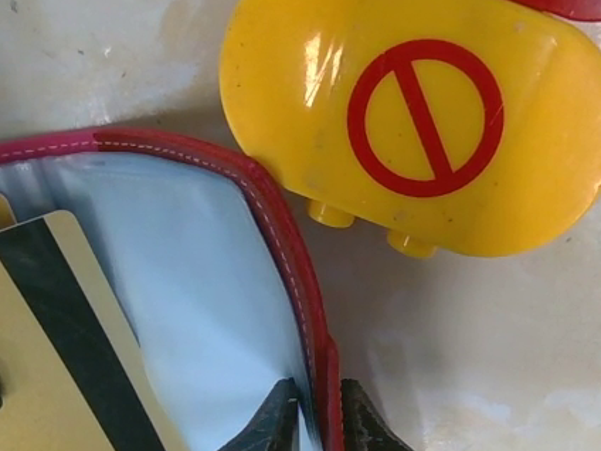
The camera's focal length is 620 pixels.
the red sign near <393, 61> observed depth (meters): 0.10
